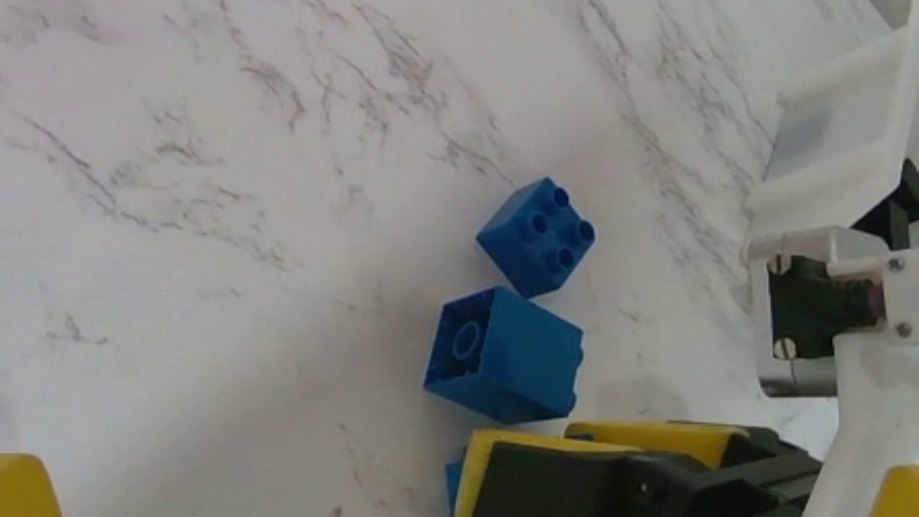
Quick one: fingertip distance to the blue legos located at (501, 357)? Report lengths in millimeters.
158 millimeters.
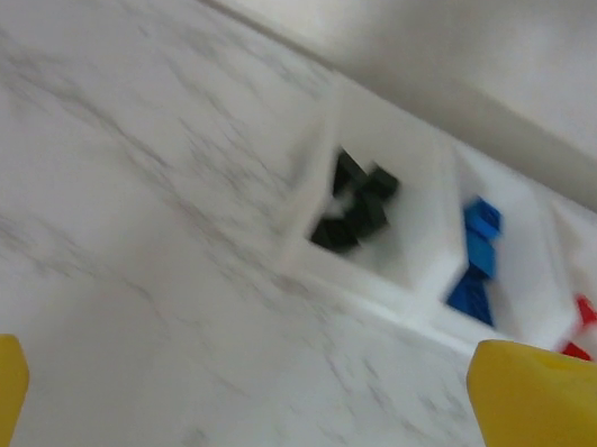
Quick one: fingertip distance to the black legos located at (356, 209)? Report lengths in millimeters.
313 millimeters.
